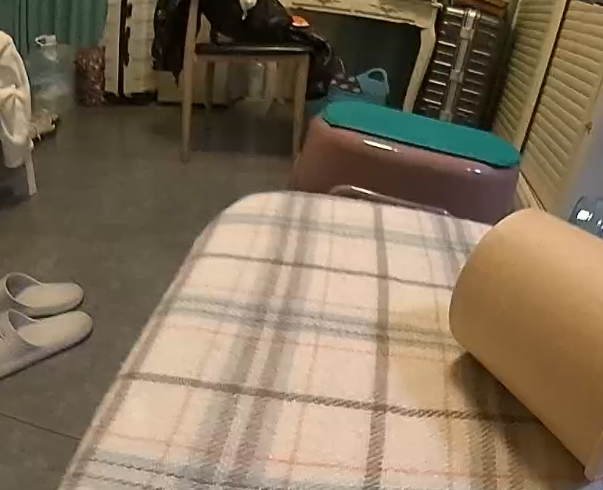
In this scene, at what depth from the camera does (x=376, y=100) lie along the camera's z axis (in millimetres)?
1836

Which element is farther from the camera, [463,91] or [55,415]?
[463,91]

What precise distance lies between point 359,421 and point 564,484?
0.280ft

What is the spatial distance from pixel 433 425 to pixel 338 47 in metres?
2.434

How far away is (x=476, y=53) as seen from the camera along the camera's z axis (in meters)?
1.983

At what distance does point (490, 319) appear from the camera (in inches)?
6.64

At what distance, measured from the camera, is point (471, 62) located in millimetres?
2006

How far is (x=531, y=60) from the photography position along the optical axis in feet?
5.858

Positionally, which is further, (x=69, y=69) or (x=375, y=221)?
(x=69, y=69)

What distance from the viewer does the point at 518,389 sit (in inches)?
6.30

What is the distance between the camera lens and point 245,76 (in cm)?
252.3

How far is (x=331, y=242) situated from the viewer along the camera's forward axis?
28.4cm

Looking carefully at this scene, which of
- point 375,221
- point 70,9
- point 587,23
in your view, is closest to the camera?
point 375,221

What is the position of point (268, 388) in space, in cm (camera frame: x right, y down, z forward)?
(-1.3, 5.5, 18.2)

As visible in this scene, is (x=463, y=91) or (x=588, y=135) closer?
(x=588, y=135)

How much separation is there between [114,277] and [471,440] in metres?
1.083

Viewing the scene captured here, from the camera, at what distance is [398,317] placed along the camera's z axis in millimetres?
228

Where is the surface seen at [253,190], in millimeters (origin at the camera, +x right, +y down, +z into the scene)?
(-161, -184, 1586)

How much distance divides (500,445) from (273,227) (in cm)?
18.3

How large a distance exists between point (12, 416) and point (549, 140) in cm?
172.3

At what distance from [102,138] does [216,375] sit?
210.8cm

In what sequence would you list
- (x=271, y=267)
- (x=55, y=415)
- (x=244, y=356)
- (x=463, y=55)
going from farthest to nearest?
1. (x=463, y=55)
2. (x=55, y=415)
3. (x=271, y=267)
4. (x=244, y=356)

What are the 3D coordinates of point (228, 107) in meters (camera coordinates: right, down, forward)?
(-0.388, -0.729, 2.440)
